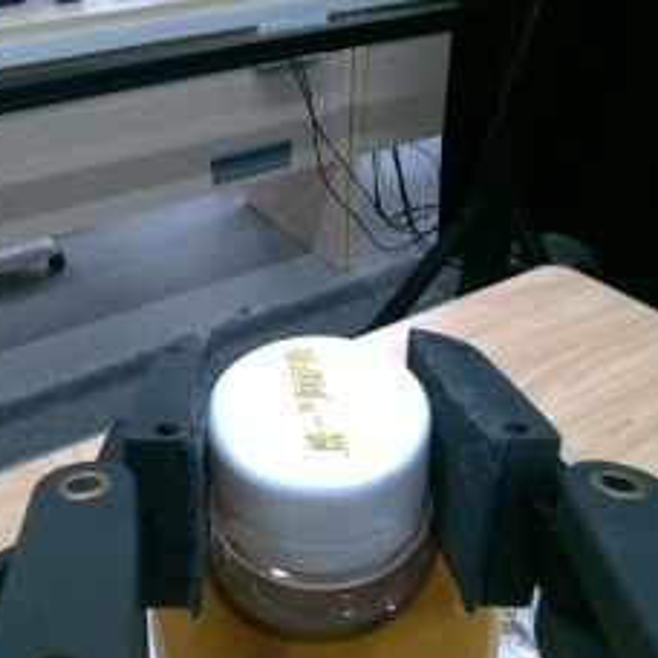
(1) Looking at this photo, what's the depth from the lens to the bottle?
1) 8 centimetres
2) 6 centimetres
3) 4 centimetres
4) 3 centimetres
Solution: 1
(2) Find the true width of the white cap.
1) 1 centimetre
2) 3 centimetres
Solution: 2
